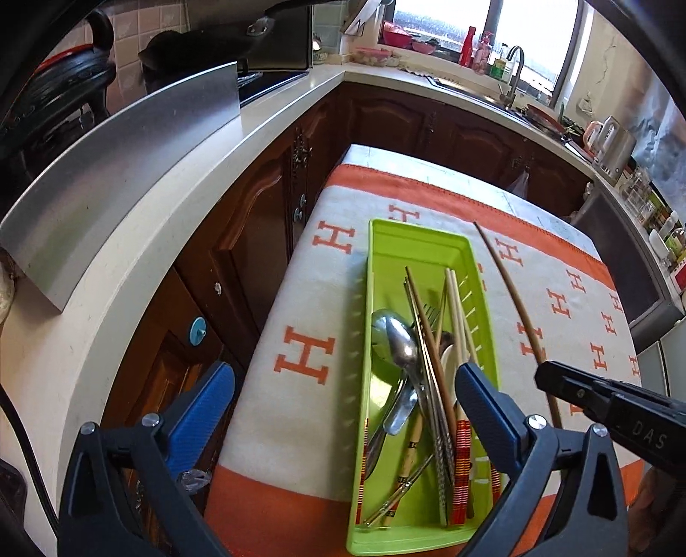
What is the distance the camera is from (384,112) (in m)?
0.739

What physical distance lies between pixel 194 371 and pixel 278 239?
34.0 cm

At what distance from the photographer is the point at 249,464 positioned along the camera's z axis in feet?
0.543

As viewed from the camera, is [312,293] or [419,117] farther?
[419,117]

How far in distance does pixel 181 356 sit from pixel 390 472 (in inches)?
10.28

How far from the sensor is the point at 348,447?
18.5 cm

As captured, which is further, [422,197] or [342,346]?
[422,197]

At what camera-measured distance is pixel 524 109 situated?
2.594ft

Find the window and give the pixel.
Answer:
(532, 30)

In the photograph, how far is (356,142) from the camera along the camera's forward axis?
85.4 centimetres

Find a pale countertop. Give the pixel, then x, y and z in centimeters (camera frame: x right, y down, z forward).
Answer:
(142, 239), at (-15.4, -4.0, 15.8)

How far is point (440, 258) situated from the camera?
0.296 m

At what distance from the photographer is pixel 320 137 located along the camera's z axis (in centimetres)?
67.4

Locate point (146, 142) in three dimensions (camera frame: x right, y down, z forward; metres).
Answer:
(-0.182, -0.138, 0.166)

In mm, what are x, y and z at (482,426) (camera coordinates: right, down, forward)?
(52, 50, 78)

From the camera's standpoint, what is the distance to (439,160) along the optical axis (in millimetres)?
839

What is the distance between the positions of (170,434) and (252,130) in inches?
13.05

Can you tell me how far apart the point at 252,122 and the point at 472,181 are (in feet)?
1.402

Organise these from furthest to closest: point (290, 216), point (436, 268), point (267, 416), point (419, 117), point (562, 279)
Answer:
point (419, 117), point (290, 216), point (562, 279), point (436, 268), point (267, 416)
